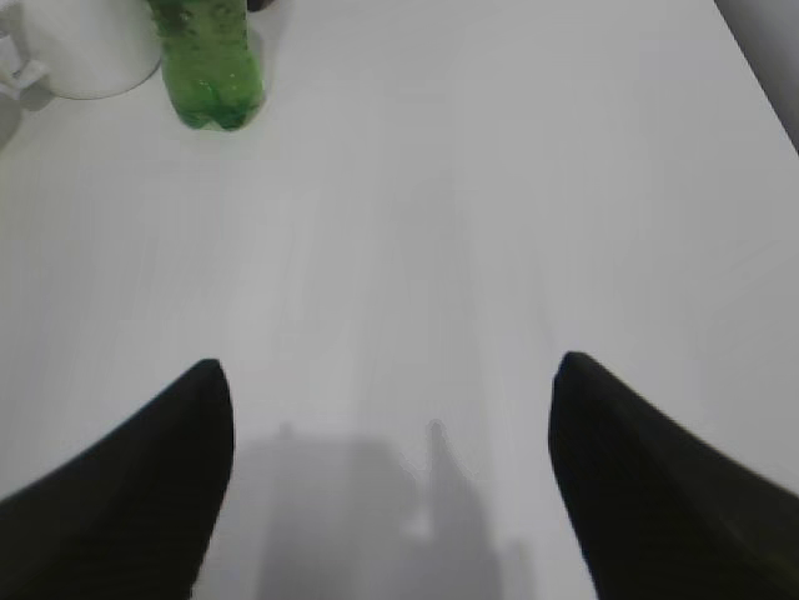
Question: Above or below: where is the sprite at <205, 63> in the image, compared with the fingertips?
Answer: In the image, the sprite at <205, 63> is above the fingertips.

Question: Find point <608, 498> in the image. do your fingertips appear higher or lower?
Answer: The fingertips are higher in the image.

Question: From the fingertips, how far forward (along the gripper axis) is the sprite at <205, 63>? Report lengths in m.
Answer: 0.235 meters forward.

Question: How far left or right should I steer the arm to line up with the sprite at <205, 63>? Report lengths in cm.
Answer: From here, 9.3 centimeters left.

